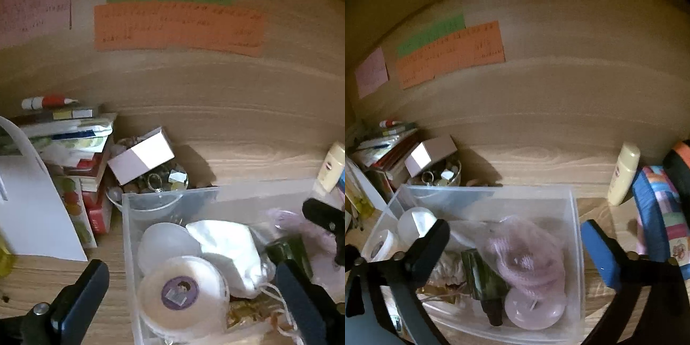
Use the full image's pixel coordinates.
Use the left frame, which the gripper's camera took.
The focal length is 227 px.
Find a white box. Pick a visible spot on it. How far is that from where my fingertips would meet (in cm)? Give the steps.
Where the fingertips would meet: pixel (192, 259), depth ≈ 13.1 cm
White box: pixel (141, 155), depth ≈ 24.4 cm
Forward = object depth − fingertip depth = 24.4 − 13.1 = 11.3 cm
Right of the fingertips ≈ -5.6 cm
Down from the fingertips ≈ -8.4 cm
Straight-line distance = √(forward² + right² + down²) = √(11.3² + (-5.6)² + (-8.4)²) = 15.2 cm
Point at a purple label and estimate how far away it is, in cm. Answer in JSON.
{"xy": [179, 299], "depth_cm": 15.1}
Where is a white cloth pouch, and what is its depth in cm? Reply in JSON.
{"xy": [226, 248], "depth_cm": 20.4}
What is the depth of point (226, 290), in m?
0.15
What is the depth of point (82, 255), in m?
0.24
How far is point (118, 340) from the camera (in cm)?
18.9
